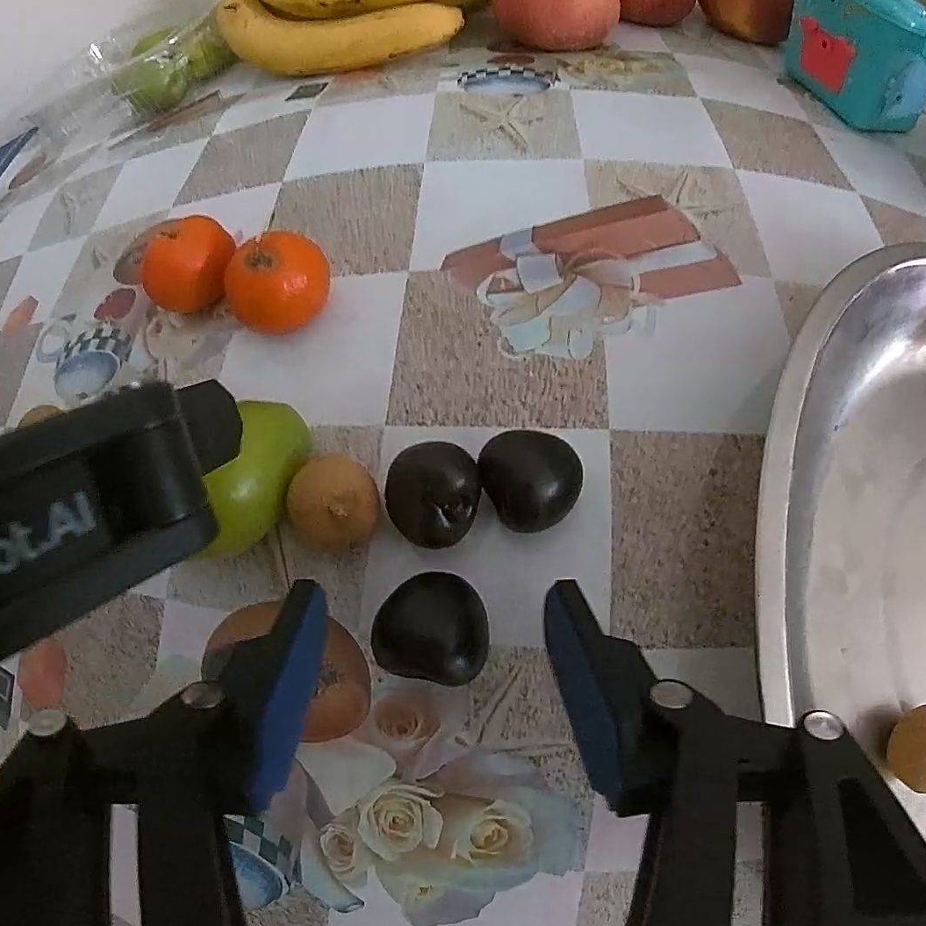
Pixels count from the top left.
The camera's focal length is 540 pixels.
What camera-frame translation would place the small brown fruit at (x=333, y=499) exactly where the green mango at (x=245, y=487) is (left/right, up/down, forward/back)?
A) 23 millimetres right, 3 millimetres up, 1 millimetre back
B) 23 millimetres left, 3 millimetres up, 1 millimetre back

B

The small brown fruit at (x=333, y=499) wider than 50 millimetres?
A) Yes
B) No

B

